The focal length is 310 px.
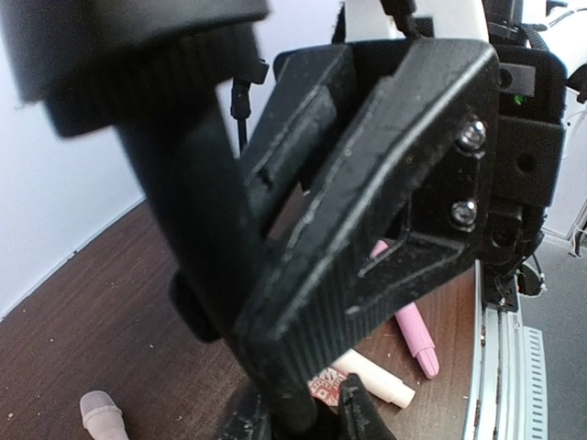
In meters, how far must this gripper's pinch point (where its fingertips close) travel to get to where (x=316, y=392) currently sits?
0.255

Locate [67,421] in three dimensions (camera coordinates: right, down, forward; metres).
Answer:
(-0.293, 0.241, 0.258)

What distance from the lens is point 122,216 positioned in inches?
23.39

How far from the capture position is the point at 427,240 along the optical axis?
80mm

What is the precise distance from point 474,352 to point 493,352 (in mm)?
33

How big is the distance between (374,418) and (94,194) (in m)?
0.667

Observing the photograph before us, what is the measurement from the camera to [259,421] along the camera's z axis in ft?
0.211

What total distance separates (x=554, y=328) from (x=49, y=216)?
0.923 metres

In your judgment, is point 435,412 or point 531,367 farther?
point 531,367

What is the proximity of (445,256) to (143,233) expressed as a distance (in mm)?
590

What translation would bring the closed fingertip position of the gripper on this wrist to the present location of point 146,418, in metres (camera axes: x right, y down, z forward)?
(-0.183, 0.170, 0.192)

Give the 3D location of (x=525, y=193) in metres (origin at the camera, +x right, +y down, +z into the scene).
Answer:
(0.070, -0.011, 0.079)

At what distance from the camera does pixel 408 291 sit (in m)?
0.069

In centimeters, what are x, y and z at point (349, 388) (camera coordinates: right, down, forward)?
(1.4, 4.5, 8.0)

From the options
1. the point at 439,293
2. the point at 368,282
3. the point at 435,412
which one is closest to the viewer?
the point at 368,282

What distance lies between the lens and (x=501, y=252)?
0.086 metres

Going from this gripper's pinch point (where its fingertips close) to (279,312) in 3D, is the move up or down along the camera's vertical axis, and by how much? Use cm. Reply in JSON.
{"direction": "up", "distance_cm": 4.2}

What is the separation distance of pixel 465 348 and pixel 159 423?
410 mm

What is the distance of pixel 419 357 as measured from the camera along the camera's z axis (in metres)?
0.349

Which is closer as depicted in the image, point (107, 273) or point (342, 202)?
point (342, 202)

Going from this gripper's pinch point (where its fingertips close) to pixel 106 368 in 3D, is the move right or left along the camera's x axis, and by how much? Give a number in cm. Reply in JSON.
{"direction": "left", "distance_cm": 26.1}

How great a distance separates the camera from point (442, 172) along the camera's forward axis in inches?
2.82

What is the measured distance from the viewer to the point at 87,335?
0.363m

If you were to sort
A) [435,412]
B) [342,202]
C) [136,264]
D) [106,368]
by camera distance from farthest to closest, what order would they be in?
[136,264], [106,368], [435,412], [342,202]

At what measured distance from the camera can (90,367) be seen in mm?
325

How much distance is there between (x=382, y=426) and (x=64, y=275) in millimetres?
597
